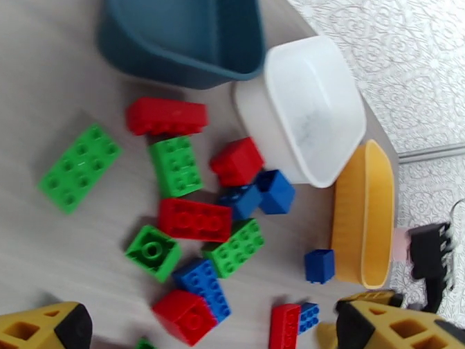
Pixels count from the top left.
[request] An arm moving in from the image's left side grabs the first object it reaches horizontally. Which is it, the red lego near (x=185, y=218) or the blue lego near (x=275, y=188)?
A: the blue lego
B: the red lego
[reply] B
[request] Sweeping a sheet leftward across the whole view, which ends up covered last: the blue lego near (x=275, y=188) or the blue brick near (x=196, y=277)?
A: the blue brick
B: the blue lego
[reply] A
